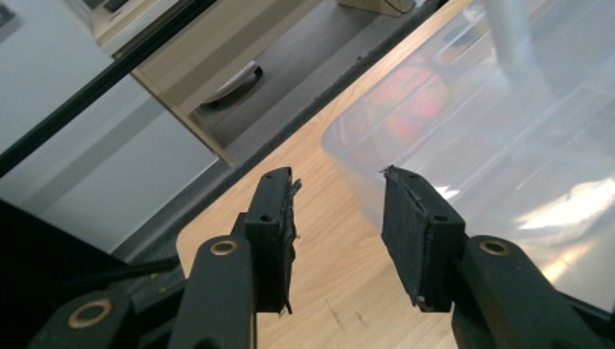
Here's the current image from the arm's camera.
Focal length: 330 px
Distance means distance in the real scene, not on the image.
Q1. Let me check the distance from the spot at pixel [240, 161] to the spot at pixel [100, 59].
A1. I'd say 68.2 centimetres.

Q2. which one is more distant the spot at pixel [596, 202] or the spot at pixel [100, 59]
A2. The farther one is the spot at pixel [100, 59].

Q3. How far back from the lens is the spot at pixel [240, 161]?
A3. 157.4 centimetres from the camera.

Q4. Is the separation between the spot at pixel [15, 201] and the camera under 300 centimetres? (Y/N)
A4. Y

Q5. From where the camera is, is the spot at pixel [102, 194] the more distant one compared to the spot at pixel [308, 176]? (Y/N)
A5. Y

Q6. For this image, determine the depth of the spot at pixel [309, 126].
A6. Looks like 54.2 centimetres.

